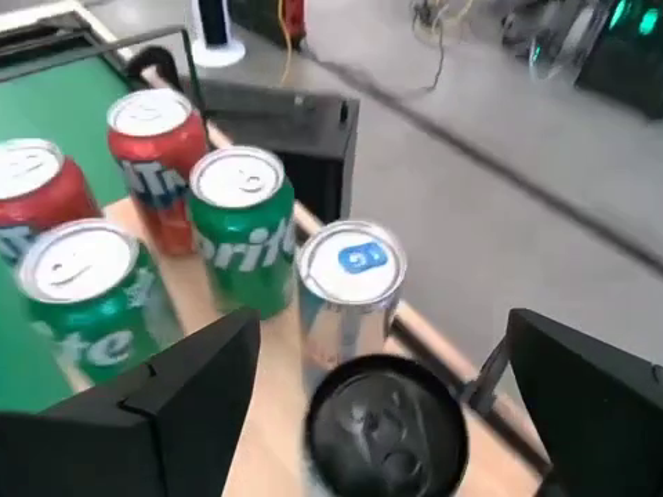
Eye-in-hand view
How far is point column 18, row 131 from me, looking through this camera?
558 millimetres, roughly.
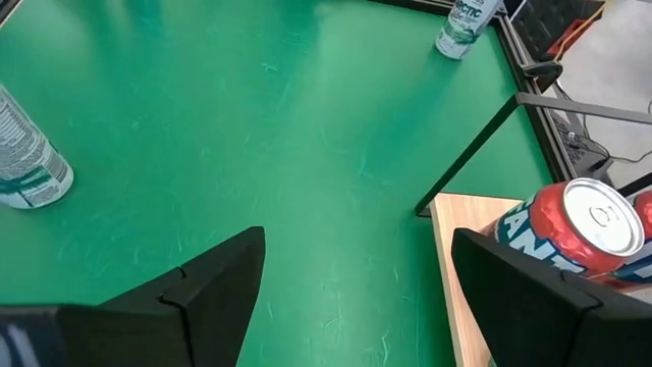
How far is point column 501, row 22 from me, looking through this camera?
609 millimetres, roughly.
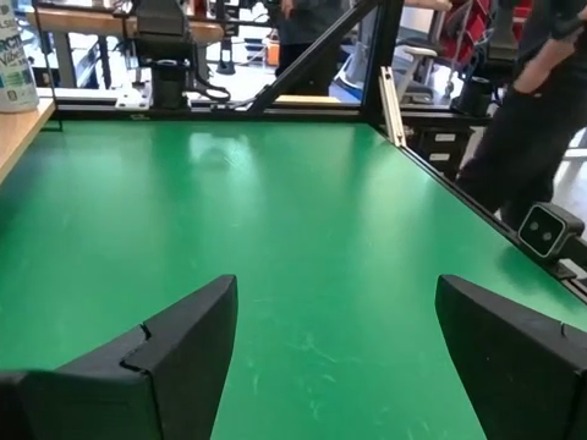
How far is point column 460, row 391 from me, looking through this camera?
262 millimetres, roughly.
